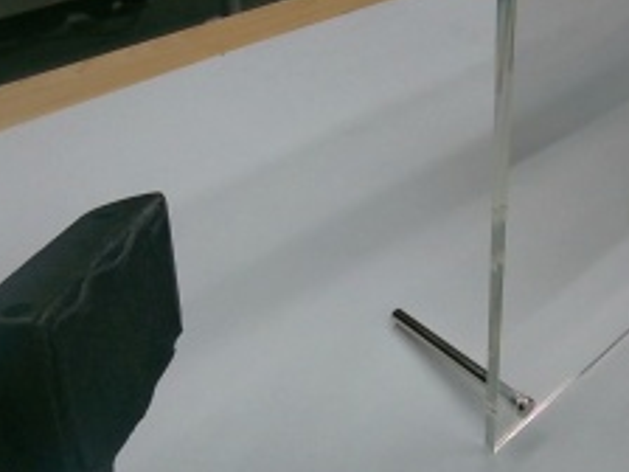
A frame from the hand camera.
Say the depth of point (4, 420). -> 7.1 cm
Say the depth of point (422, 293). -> 26.7 cm
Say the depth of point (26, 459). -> 7.2 cm
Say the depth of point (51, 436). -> 7.1 cm
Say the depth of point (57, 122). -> 38.8 cm
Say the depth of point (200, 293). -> 27.5 cm
